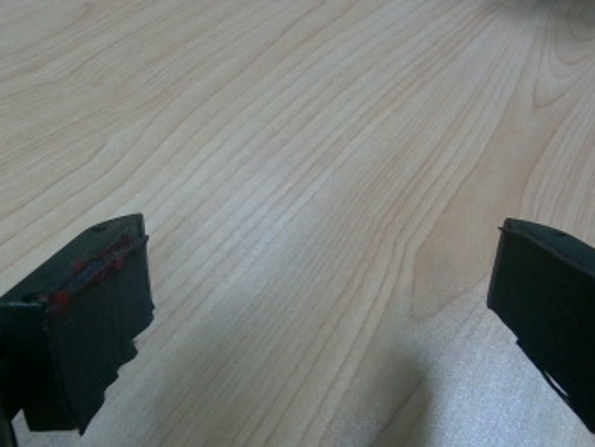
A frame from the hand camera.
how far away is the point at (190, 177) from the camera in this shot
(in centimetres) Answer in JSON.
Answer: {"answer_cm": 15}
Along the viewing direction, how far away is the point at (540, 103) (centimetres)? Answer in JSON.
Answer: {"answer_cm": 19}
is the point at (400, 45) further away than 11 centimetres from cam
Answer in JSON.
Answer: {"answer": true}
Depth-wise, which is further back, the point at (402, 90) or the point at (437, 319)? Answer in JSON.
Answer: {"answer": "point at (402, 90)"}
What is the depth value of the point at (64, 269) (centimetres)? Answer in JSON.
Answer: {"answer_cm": 7}
